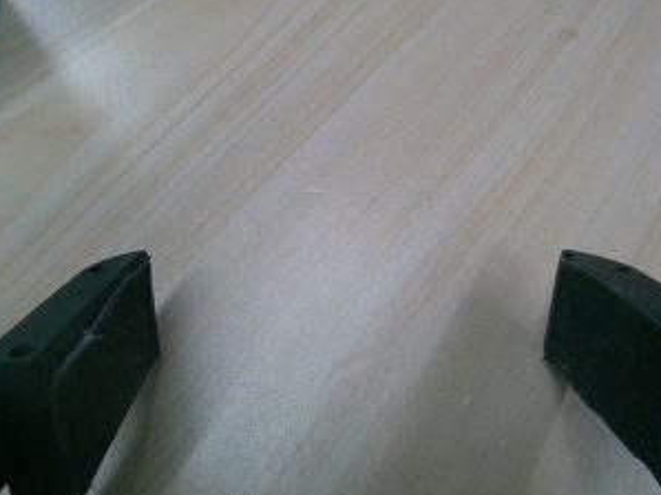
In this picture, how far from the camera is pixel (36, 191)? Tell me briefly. I'd say 11.8 cm.
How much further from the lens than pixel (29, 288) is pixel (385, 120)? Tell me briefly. It's 2.9 cm deeper.
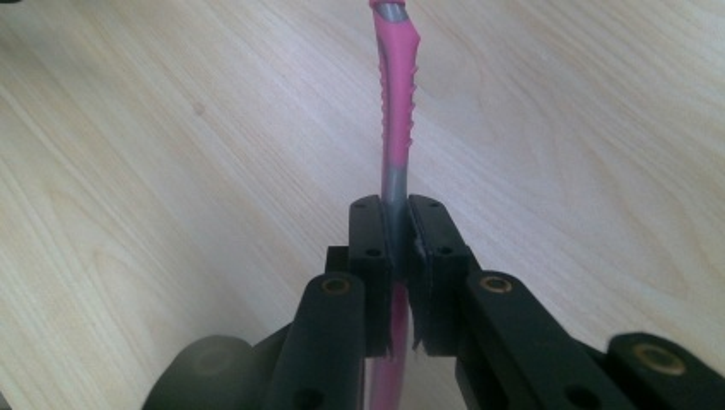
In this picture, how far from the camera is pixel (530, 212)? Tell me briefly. I'd say 15.7 cm.
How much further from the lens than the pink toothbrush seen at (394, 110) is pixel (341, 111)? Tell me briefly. It's 9.0 cm deeper.
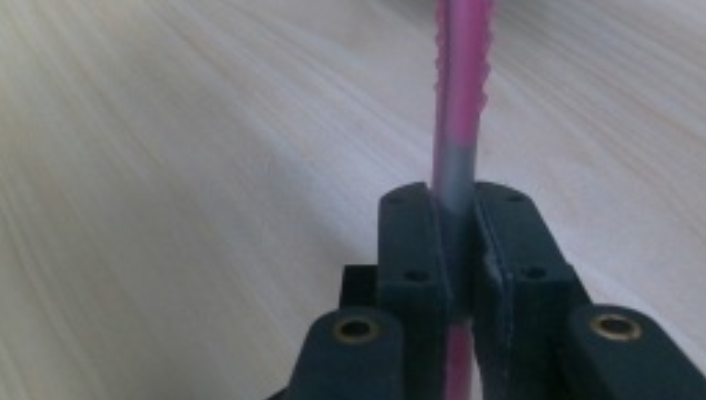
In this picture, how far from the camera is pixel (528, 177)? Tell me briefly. I'd say 20.9 cm.
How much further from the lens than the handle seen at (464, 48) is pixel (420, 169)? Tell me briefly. It's 14.3 cm deeper.
